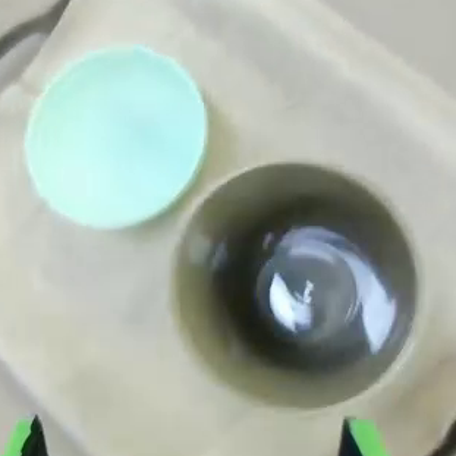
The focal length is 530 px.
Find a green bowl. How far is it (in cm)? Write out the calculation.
Location: (118, 135)
Opposite edges: (49, 206), (183, 71)
Span in pixels = sqrt((183 - 49)**2 + (206 - 71)**2) = 190 px
Physical span ~ 11.2 cm
Distance = focal length * physical span / span in pixels = 530 * 11.2 / 190 = 31.2 cm
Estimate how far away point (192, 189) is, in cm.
33.8
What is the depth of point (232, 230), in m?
0.192
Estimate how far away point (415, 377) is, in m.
0.304
